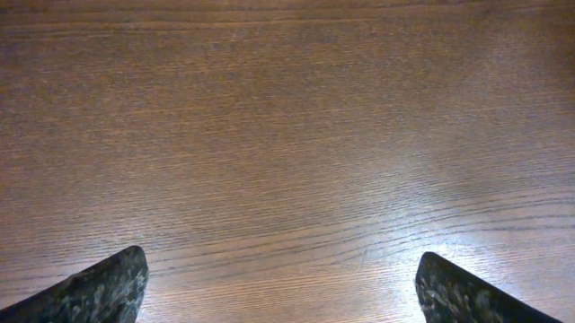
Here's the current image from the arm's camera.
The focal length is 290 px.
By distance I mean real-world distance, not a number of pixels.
- Determine the distance from the spot at pixel (412, 124) to the spot at pixel (305, 229). Tell me briefly.
- My estimate is 104 millimeters.
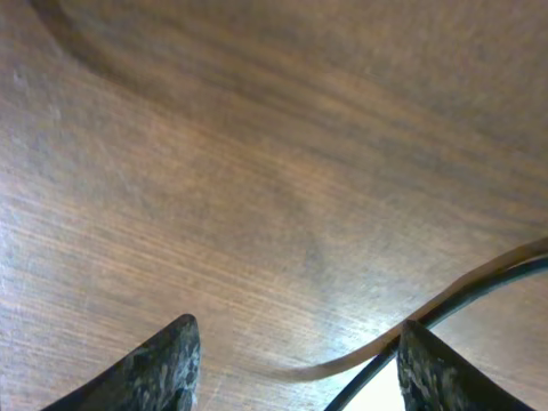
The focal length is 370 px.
- Determine the distance from the spot at pixel (486, 30) to the spot at pixel (276, 275). Tell me briefly.
- My estimate is 127 millimeters.
